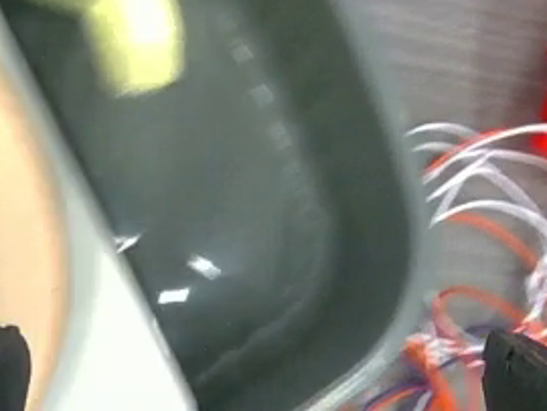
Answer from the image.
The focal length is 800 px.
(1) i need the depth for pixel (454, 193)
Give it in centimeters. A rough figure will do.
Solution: Roughly 34 centimeters.
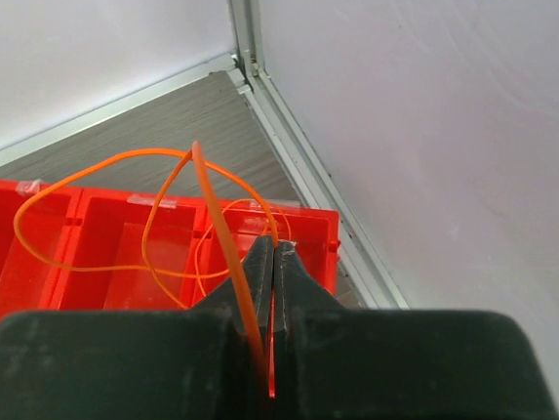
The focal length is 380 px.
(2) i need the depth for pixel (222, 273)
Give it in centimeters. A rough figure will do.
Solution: Roughly 37 centimeters.
